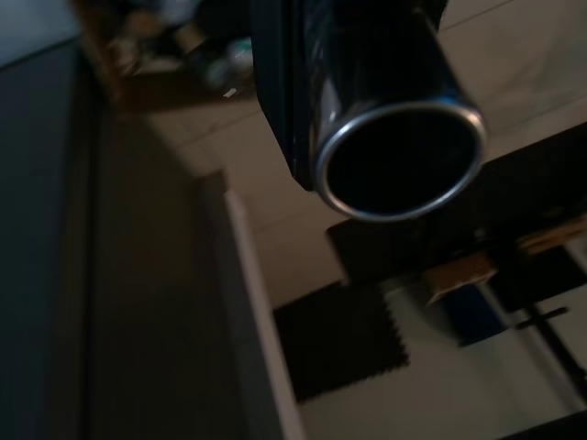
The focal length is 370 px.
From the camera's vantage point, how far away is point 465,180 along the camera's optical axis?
6.5cm

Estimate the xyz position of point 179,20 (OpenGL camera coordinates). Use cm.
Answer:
(-17.8, 31.9, -56.0)

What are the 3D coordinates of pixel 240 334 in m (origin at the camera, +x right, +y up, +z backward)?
(-0.132, -0.270, -0.902)

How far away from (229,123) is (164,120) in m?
0.15

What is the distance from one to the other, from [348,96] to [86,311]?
50.1cm

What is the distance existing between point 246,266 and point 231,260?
48 millimetres

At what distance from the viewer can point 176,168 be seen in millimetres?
884

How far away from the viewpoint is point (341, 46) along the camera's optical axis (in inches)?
2.61

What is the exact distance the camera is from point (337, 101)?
62 millimetres

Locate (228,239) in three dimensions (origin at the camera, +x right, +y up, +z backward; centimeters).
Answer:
(-17.3, -3.8, -97.1)

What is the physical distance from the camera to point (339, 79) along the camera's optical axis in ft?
0.21

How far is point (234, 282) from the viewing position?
0.94m

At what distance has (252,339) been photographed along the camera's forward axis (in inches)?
35.63

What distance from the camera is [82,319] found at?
44.7 cm

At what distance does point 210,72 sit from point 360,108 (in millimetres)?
623

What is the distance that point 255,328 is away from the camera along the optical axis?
0.91m
